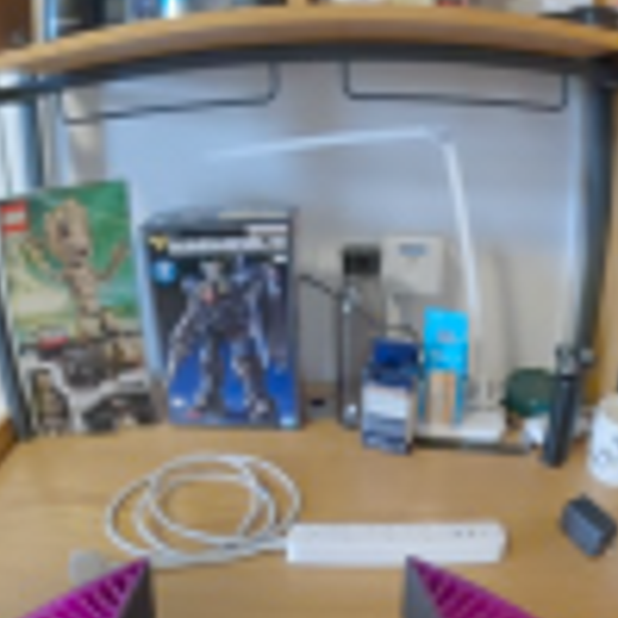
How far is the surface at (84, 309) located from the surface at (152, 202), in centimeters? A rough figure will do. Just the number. 22
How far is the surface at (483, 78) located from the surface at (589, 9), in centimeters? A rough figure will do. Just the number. 27
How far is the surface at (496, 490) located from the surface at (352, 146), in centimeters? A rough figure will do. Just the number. 52
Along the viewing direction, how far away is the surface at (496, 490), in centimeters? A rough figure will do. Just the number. 62
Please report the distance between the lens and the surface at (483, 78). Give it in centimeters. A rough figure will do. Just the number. 73
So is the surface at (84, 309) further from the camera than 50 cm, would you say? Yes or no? yes
